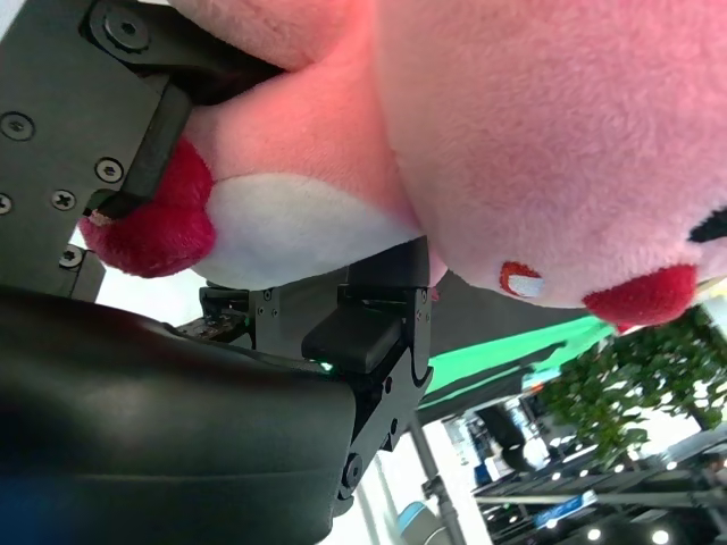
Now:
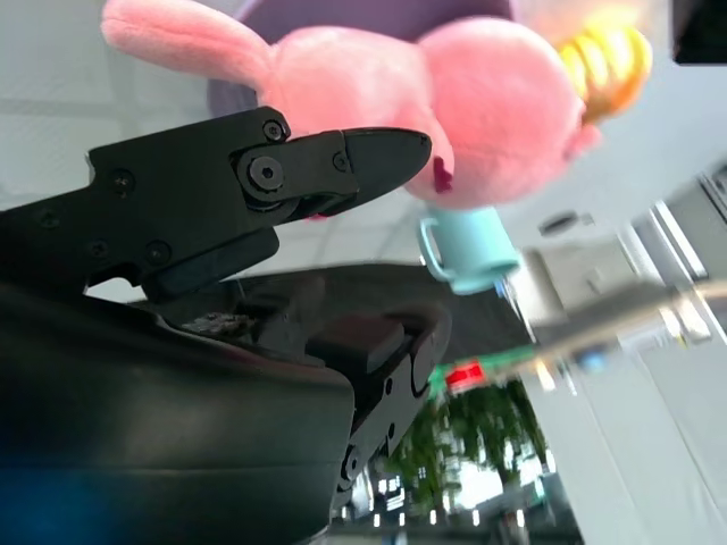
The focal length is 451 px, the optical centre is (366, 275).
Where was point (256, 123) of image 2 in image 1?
moved
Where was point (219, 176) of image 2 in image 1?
moved
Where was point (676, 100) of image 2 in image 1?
out of view
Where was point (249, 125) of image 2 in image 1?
moved
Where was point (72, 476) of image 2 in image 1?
on the gripper
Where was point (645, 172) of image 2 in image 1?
out of view
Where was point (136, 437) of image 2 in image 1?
on the gripper
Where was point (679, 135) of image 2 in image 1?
out of view
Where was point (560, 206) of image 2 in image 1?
out of view
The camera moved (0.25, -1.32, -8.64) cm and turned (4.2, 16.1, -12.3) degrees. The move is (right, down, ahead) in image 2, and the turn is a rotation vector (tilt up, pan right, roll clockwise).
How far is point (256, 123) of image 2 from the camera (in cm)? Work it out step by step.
In image 1: it moved, so can't triangulate
Estimated depth ~ 8.7 cm
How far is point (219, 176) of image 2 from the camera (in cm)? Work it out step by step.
In image 1: it moved, so can't triangulate
Estimated depth ~ 8.1 cm
